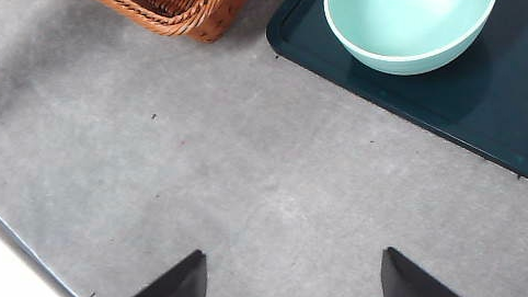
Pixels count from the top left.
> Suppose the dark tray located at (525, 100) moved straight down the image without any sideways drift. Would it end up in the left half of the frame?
no
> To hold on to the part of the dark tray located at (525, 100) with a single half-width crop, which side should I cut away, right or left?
left
